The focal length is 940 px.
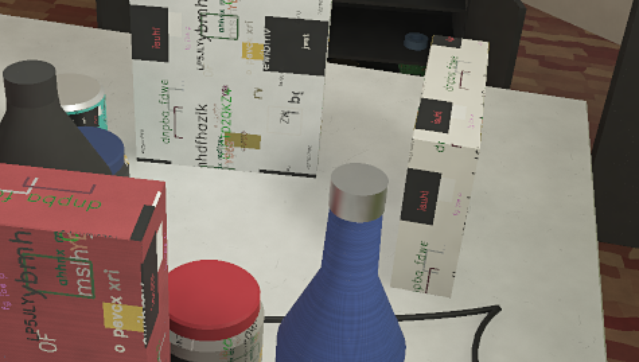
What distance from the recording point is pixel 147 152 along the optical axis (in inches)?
40.02

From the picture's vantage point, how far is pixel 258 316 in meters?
0.676

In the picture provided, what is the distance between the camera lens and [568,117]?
1169 millimetres

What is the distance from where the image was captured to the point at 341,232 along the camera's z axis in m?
0.493

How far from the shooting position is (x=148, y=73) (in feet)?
3.153

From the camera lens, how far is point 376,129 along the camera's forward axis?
1.114 meters

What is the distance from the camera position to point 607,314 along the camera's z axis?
6.961 ft

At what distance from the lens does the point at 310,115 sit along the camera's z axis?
0.977m
